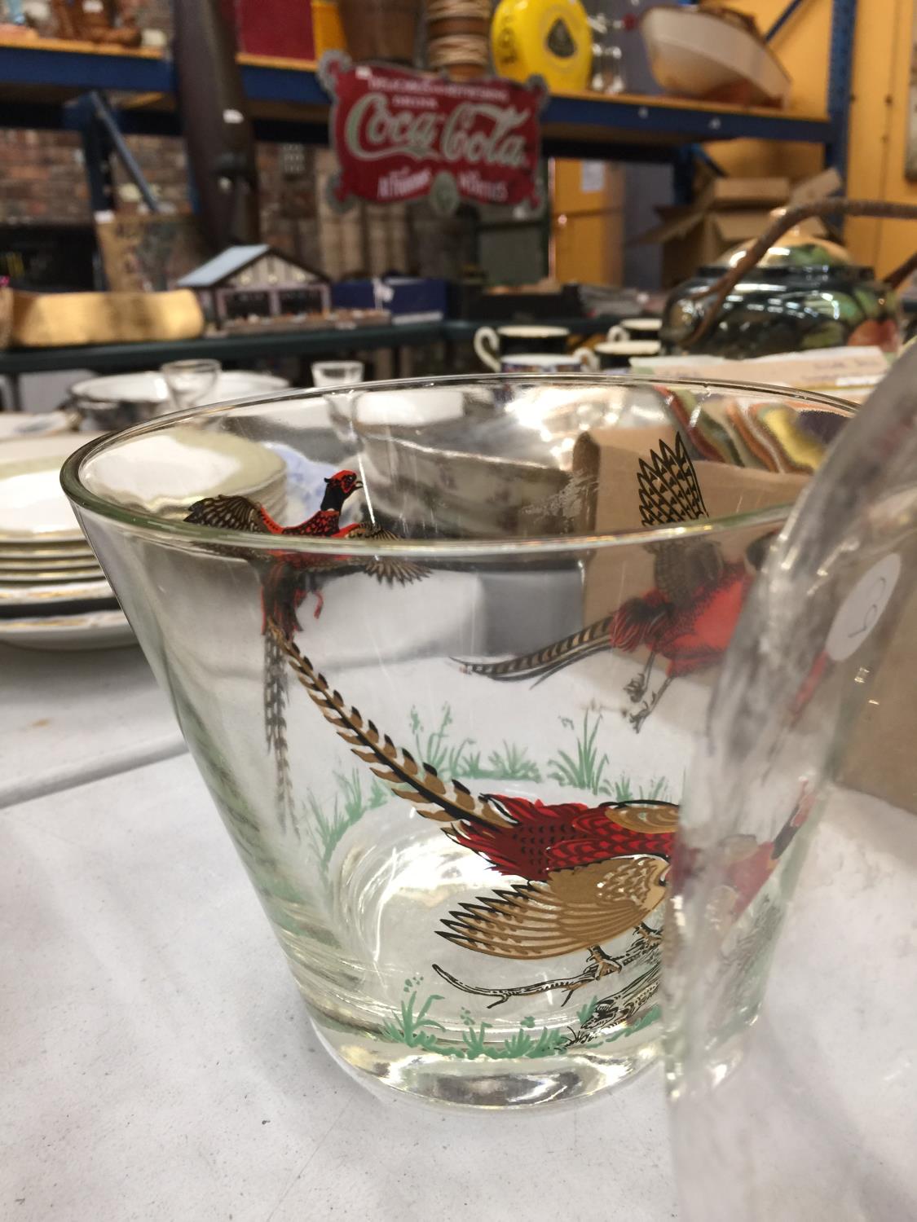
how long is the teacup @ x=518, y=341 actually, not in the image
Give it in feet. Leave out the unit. 0.4
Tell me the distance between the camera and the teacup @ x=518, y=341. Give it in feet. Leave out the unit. 5.7
